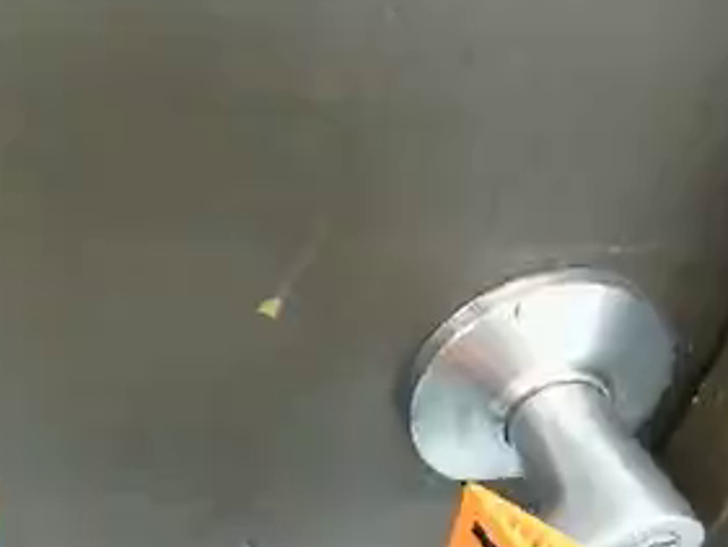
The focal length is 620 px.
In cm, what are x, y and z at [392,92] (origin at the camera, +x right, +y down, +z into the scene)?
(0.5, -4.5, 17.0)

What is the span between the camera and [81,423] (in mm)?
192

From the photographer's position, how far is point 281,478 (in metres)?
0.224

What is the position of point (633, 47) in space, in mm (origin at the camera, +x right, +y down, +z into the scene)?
(63, -54, 182)

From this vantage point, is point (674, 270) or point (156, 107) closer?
point (156, 107)

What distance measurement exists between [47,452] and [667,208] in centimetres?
21.0

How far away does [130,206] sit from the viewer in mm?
164

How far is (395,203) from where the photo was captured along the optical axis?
0.606 feet

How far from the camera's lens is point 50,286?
0.549 feet

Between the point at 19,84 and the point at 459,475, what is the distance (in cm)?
18.9

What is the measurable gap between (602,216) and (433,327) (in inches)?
2.19

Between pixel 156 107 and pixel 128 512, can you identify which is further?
pixel 128 512

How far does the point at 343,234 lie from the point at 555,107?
0.062 meters

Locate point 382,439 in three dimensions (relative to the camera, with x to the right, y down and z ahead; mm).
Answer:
(6, 61, 226)

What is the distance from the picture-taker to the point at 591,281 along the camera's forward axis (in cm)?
20.8

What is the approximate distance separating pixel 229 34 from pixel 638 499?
155 millimetres

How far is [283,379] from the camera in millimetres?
204

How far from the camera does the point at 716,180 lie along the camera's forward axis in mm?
207

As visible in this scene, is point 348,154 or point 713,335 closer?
point 348,154

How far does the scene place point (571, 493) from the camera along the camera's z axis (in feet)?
0.580

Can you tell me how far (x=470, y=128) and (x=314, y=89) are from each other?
0.043 m
